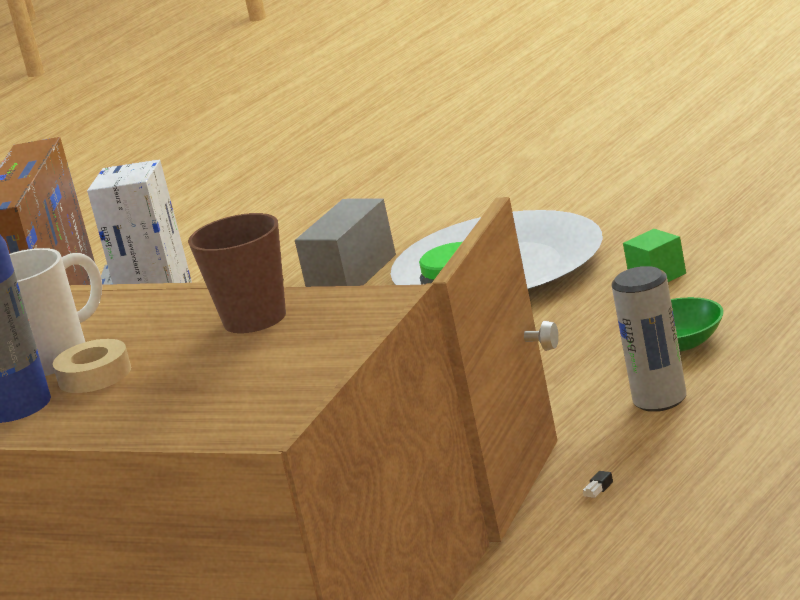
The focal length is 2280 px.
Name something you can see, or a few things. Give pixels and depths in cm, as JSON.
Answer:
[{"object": "block", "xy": [346, 244], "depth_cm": 261.1}]

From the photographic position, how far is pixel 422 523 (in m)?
1.904

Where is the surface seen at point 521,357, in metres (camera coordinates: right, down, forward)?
(0.112, 0.053, 2.097)

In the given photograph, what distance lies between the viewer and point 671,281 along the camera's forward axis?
97.62 inches

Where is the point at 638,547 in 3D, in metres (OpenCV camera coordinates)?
(0.206, 0.214, 1.974)

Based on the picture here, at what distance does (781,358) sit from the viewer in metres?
2.253

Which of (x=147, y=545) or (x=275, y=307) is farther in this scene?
(x=275, y=307)

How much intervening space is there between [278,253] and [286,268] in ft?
2.758

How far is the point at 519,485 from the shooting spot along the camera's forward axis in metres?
2.077

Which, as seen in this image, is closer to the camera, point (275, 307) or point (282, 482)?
point (282, 482)

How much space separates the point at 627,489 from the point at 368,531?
0.348 m

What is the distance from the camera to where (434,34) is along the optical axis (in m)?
3.524

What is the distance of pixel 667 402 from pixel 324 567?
22.01 inches

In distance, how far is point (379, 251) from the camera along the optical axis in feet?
8.787

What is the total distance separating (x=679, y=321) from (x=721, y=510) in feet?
1.288

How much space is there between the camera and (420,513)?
1901 mm

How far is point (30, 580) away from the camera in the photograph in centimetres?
185.2

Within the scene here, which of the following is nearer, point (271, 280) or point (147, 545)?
point (147, 545)
